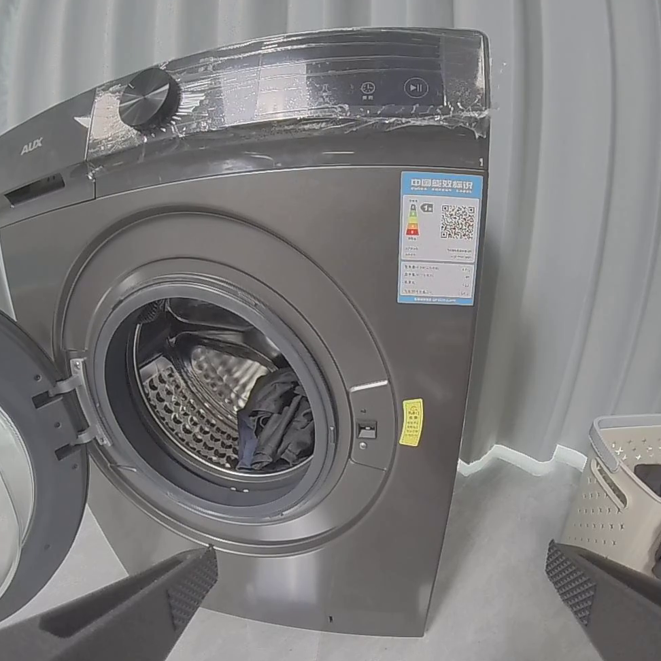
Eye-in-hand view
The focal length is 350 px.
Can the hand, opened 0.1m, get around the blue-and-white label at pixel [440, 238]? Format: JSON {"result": true}
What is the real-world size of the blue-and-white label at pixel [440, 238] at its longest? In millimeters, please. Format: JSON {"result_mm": 109}
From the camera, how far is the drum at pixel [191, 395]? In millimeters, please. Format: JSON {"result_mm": 695}
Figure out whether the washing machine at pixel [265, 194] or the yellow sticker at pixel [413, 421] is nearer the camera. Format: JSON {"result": "washing machine"}
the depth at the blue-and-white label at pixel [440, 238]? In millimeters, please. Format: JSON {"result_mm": 277}
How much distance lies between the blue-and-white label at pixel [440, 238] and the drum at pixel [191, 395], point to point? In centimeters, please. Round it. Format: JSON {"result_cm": 63}
